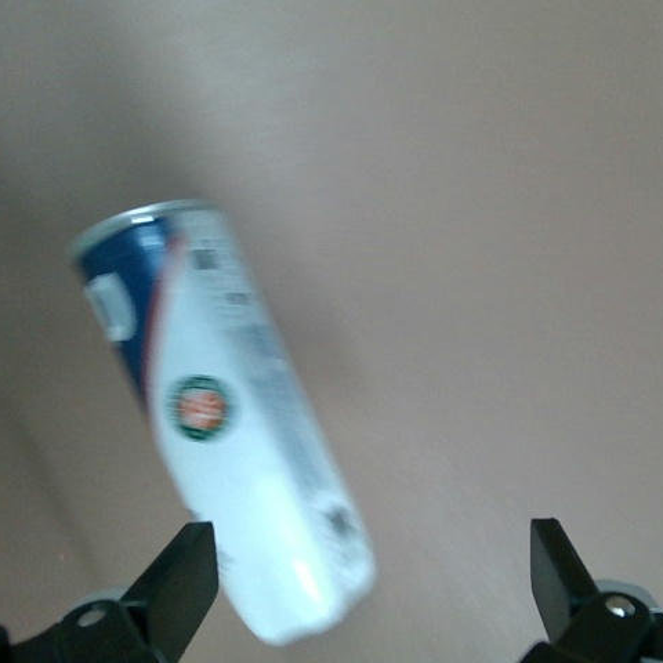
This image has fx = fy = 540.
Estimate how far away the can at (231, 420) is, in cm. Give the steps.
True size ≈ 19.8 cm
Opposite edges: (134, 210), (326, 627)
Apparent size = √((326 - 134)² + (627 - 210)²) = 459 px
Depth = focal length · true size / apparent size = 540 · 19.8 / 459 = 23.3 cm
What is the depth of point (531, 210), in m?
0.353
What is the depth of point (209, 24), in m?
0.324
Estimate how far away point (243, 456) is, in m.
0.227
